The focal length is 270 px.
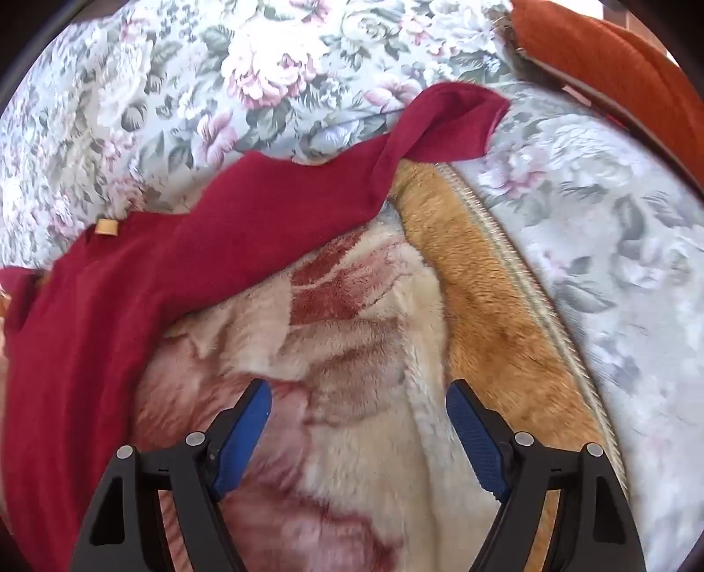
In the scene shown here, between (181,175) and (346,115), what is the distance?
0.202 metres

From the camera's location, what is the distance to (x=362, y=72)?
197 millimetres

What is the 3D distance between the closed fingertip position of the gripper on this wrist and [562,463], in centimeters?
9.8

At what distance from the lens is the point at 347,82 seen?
204mm

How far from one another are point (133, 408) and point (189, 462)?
126 mm

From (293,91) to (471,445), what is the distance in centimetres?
30.9

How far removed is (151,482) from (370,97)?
31.5 cm

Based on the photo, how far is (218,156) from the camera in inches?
9.65

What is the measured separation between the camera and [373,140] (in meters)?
0.229

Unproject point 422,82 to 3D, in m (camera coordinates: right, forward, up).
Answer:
(0.069, 0.202, 0.227)

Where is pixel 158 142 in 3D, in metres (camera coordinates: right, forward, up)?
(-0.235, 0.222, 0.198)

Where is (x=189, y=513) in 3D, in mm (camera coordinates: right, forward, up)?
(-37, 40, -46)

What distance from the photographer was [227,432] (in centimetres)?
7.2

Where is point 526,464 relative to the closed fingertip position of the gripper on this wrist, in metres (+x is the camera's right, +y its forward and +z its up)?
(0.046, -0.075, -0.006)

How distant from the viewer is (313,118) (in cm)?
22.8

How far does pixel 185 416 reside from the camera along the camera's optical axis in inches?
4.87

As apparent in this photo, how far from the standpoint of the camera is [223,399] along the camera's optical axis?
0.128m

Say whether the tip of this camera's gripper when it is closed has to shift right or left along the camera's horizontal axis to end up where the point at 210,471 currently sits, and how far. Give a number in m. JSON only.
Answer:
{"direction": "left", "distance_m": 0.040}

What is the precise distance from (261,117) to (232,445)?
0.289 m

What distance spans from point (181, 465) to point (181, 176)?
324 millimetres

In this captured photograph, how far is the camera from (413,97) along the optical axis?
214 mm
